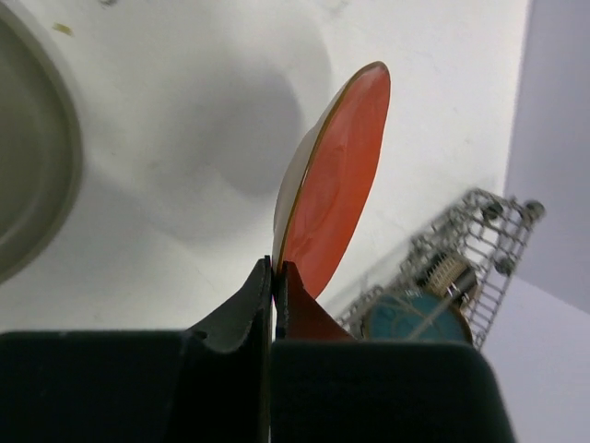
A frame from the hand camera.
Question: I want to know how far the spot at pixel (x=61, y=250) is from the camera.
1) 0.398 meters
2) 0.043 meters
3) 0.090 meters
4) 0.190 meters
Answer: 4) 0.190 meters

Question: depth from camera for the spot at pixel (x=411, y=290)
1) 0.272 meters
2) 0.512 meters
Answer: 2) 0.512 meters

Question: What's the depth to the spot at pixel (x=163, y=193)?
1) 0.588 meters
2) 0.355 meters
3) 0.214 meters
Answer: 3) 0.214 meters

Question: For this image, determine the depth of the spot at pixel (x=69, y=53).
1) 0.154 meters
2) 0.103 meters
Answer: 1) 0.154 meters

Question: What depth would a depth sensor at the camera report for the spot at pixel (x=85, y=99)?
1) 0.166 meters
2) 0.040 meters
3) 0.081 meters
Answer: 1) 0.166 meters

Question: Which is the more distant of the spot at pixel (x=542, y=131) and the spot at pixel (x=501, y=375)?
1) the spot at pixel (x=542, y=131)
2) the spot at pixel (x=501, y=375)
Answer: 2) the spot at pixel (x=501, y=375)

